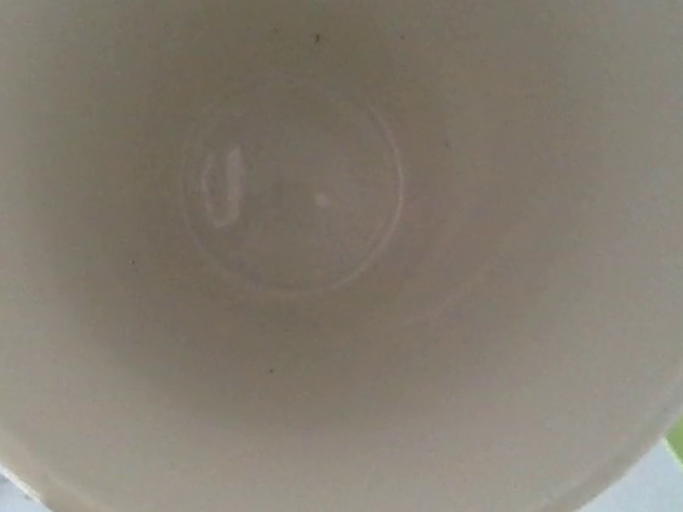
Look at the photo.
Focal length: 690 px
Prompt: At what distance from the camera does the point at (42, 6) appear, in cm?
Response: About 7.2 centimeters

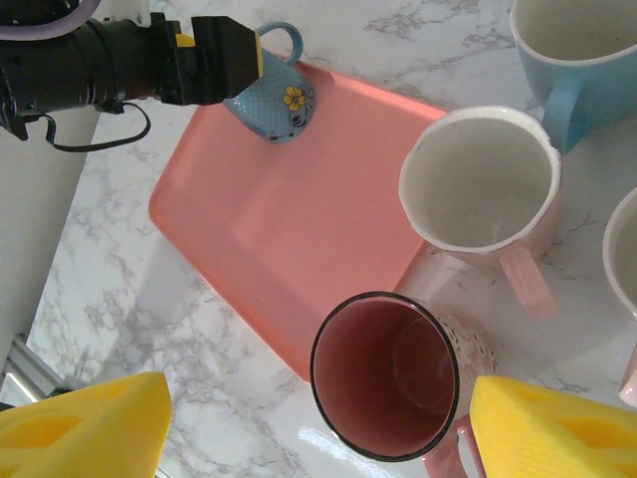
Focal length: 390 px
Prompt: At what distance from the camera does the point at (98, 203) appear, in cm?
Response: About 66.1 centimeters

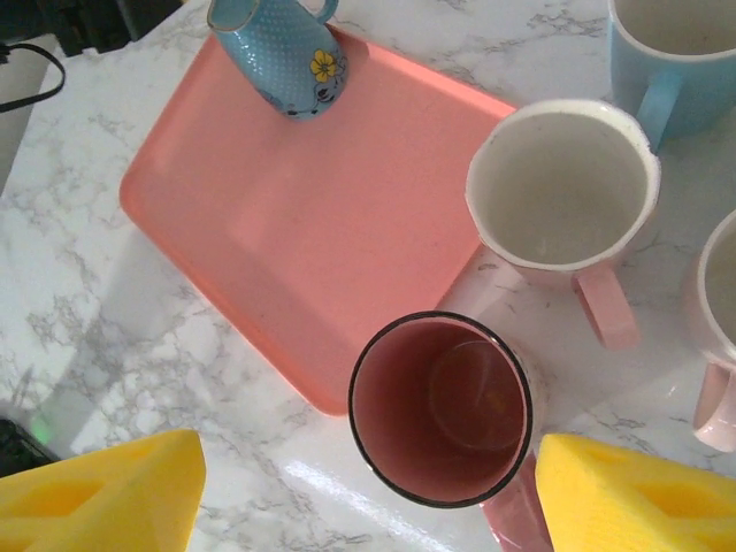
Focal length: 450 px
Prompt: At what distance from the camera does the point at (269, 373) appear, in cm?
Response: About 38.6 centimeters

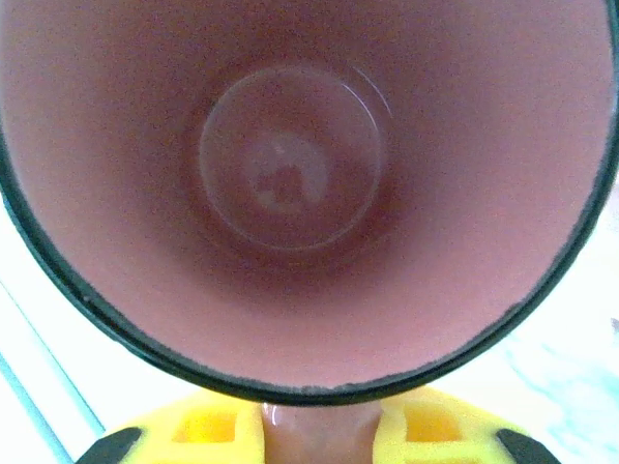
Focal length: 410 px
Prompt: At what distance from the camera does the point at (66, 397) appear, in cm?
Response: About 29.4 centimeters

